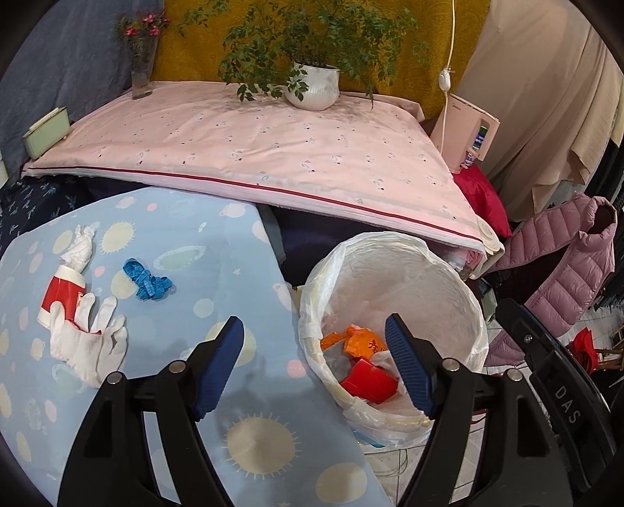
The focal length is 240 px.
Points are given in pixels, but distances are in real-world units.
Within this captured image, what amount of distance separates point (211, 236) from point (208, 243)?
0.040 ft

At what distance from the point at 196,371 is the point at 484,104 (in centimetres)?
104.4

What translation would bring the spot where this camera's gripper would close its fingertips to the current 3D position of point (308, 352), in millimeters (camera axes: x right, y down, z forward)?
(-4, 60, 85)

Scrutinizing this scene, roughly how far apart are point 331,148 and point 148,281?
399 millimetres

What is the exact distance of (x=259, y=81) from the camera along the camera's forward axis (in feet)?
1.60

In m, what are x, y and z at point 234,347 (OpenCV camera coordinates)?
(-0.037, 0.044, 0.101)

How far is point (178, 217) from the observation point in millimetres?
313

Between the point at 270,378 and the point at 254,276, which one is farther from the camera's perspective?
the point at 254,276

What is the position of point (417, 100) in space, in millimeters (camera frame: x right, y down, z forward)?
(385, -563, 692)

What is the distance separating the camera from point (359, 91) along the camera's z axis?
751 mm

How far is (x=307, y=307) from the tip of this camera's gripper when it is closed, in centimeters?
11.3

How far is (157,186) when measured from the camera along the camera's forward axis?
1.147 ft

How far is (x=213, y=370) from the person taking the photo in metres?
0.08

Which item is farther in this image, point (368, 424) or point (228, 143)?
point (228, 143)

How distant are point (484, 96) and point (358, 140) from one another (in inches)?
23.91

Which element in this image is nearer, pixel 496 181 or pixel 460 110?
pixel 460 110

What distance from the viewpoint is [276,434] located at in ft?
0.56

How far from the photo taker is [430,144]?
0.59m

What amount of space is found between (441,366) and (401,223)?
0.31 meters

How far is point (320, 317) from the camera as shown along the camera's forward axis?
24.2cm

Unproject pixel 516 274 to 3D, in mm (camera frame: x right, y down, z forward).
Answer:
(683, 71, 588)

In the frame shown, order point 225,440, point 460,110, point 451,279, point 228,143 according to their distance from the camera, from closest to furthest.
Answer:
1. point 225,440
2. point 451,279
3. point 228,143
4. point 460,110

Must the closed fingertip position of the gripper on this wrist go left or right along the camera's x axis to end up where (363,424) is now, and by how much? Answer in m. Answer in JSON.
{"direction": "right", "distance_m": 0.047}

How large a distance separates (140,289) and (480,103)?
1.08 meters

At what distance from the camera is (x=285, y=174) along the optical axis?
35.2cm

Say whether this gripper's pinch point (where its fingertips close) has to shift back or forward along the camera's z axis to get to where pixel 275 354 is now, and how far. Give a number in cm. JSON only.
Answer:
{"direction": "forward", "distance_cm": 8.9}

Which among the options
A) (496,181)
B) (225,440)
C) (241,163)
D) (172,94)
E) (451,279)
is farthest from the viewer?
(496,181)
